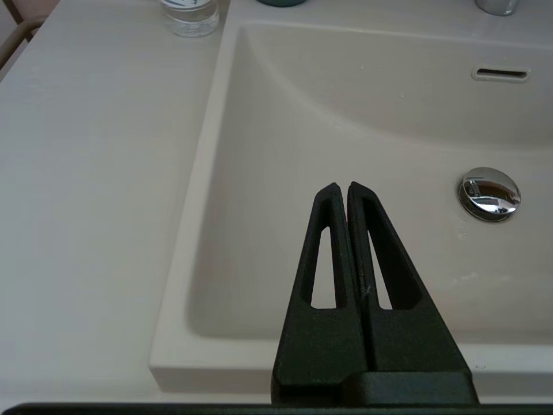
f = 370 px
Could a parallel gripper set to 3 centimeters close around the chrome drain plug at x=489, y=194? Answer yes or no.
no
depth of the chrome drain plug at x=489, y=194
42.9 centimeters
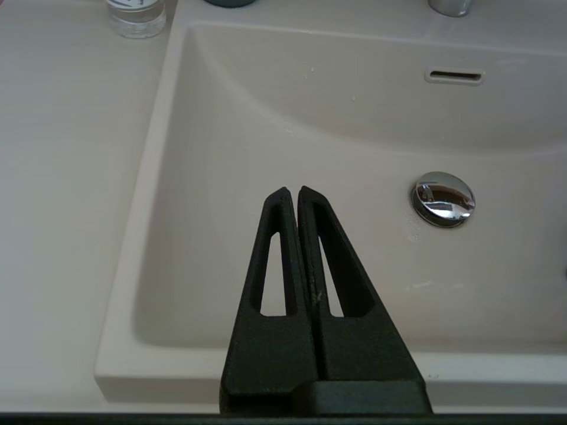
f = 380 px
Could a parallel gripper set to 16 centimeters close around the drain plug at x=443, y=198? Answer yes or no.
yes
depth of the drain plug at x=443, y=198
43.1 centimeters
